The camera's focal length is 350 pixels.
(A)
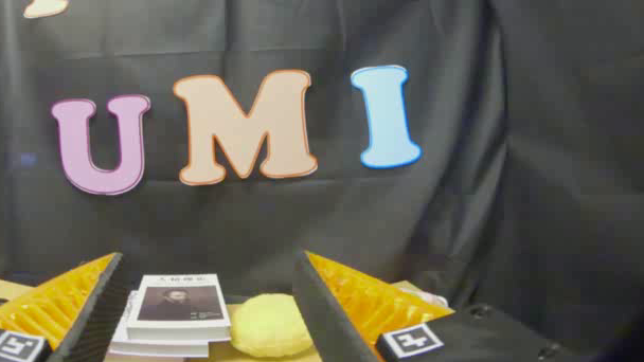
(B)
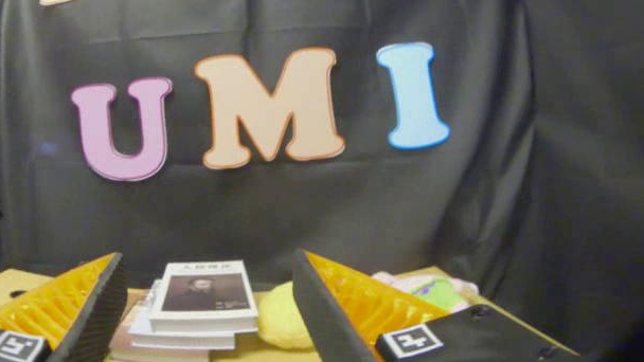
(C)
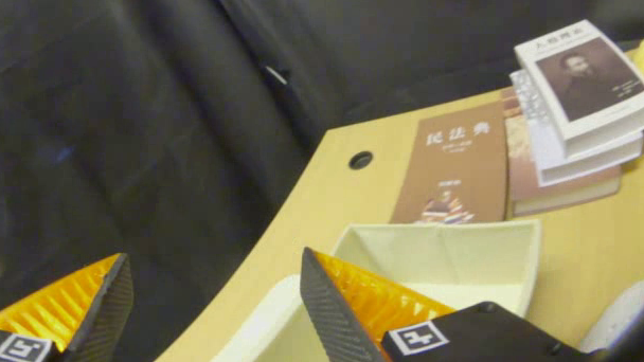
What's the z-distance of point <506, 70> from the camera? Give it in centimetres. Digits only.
73.3

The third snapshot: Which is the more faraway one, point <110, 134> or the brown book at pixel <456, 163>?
point <110, 134>

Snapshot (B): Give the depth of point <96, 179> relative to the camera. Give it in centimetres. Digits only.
82.5

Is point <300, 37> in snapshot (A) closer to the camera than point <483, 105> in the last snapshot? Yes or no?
no

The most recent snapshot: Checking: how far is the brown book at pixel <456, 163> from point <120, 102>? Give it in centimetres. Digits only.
69.4

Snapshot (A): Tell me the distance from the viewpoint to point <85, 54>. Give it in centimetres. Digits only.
77.2

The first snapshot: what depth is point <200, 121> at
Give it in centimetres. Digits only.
86.3

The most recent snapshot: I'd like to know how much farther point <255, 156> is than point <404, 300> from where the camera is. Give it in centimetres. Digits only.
83.1

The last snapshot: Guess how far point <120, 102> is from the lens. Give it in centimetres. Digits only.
65.7

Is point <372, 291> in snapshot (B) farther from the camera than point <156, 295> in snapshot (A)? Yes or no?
no

